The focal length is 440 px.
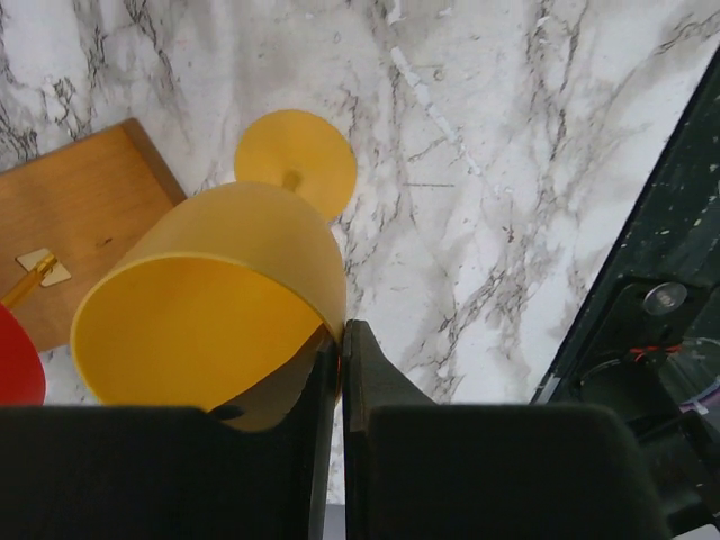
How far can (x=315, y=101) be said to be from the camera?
249mm

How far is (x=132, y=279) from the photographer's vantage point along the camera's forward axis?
147 mm

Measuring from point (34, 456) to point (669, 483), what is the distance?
32.1 centimetres

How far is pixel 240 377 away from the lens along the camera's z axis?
177 mm

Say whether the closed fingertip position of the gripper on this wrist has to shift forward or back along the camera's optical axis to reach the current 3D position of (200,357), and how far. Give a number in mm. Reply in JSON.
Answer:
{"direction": "forward", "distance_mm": 24}

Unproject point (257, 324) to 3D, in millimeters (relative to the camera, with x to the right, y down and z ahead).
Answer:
(-46, 21, 190)

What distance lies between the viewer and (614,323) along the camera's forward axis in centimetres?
34.5

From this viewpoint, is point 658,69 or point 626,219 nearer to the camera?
point 658,69

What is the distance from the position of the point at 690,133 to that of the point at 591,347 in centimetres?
17.3

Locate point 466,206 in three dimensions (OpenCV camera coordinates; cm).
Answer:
(6.7, -4.5, 28.8)

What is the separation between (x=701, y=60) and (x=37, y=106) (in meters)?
0.371

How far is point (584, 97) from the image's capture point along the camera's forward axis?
0.249 meters

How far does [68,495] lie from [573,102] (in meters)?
0.286

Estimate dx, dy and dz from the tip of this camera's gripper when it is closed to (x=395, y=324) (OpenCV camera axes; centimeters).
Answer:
(3.2, 1.9, 19.6)

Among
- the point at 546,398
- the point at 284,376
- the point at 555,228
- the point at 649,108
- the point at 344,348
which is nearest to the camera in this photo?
the point at 284,376

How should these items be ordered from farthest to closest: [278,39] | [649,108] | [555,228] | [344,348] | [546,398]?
[546,398] → [555,228] → [649,108] → [278,39] → [344,348]

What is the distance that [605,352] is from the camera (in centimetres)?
35.9

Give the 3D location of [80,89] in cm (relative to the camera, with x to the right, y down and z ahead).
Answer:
(-15.8, -10.4, 24.3)

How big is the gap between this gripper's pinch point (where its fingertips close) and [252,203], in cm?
5.4

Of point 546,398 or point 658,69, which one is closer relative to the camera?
point 658,69

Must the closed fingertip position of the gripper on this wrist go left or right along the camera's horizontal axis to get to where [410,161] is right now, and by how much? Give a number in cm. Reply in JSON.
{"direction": "right", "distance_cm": 3.5}

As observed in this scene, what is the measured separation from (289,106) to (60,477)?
24.7 centimetres

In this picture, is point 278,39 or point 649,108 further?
point 649,108

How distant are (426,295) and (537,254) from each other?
0.272 ft

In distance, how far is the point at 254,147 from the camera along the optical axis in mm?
259

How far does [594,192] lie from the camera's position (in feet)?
0.930

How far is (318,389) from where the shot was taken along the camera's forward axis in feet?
0.291
